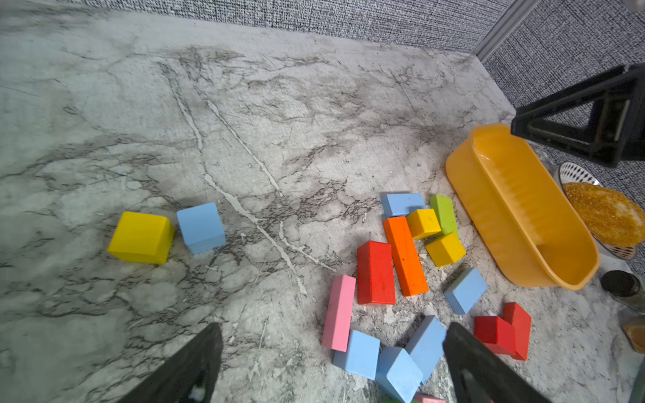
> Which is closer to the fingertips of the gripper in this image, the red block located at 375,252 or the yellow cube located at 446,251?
The red block
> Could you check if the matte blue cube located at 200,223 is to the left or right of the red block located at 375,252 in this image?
Left
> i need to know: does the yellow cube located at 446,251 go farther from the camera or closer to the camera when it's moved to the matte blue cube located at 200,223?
Closer
